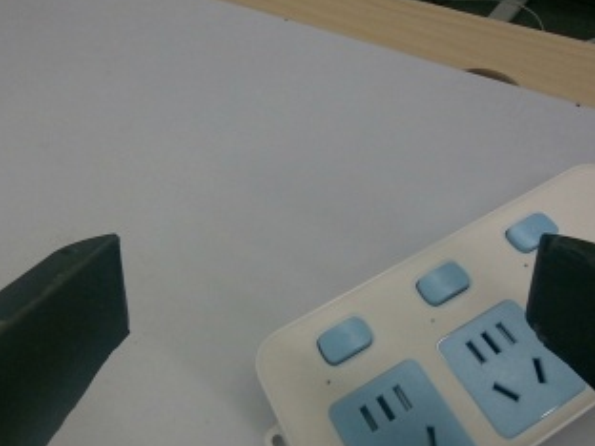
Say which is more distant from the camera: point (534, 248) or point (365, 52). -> Point (365, 52).
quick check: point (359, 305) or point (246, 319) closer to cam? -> Point (359, 305).
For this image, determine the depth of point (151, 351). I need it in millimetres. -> 180 mm.
